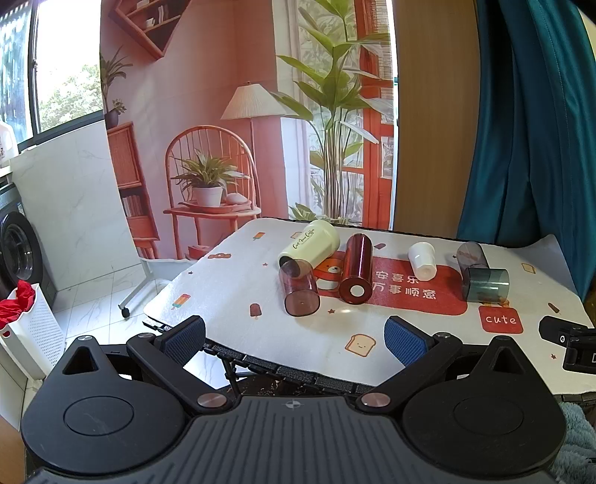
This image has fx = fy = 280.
Q: Please report the distance between the lens and the patterned table mat located at [238, 298]. A rough figure will do.
A: About 55 centimeters.
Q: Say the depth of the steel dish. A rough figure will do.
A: Not in frame.
Q: depth from camera for the surface at [236, 282]
A rough figure will do.
A: About 59 centimeters.
Q: Is there a dark red tumbler in this image?
A: Yes.
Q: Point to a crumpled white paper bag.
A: Not visible.
Q: Can you see whether the surface at [69, 174] or the smoky pink tumbler is farther from the camera?
A: The surface at [69, 174].
